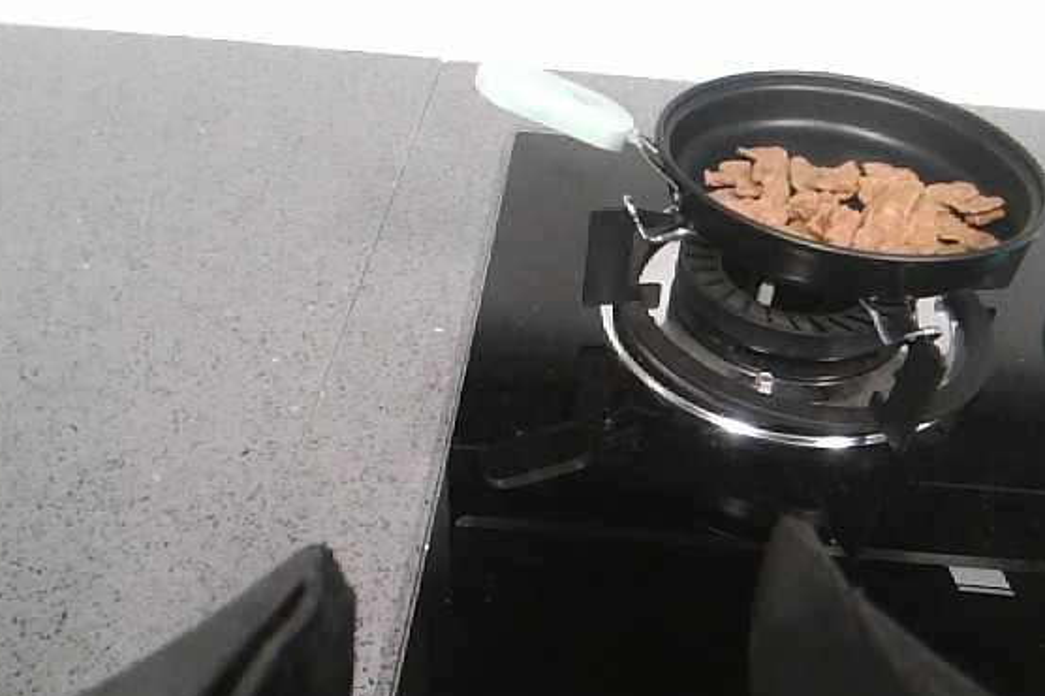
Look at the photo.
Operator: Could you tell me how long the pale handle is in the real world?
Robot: 2.5 in end to end.
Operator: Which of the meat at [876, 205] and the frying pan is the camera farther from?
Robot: The frying pan sits farther back.
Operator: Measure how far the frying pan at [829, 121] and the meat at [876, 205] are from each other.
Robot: 3.4 in
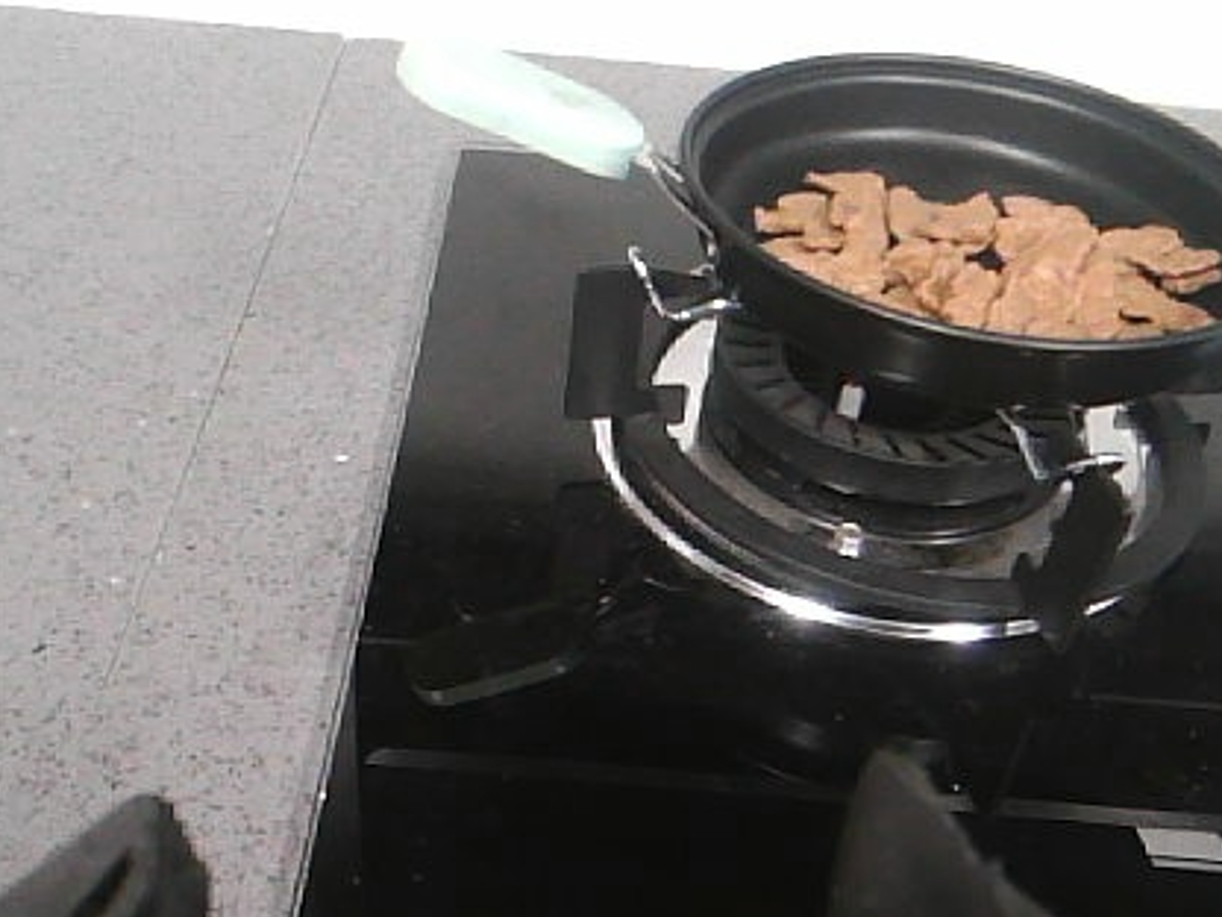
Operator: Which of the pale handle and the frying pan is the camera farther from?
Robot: The frying pan sits farther back.
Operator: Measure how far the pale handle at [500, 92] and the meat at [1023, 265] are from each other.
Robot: 5.9 in
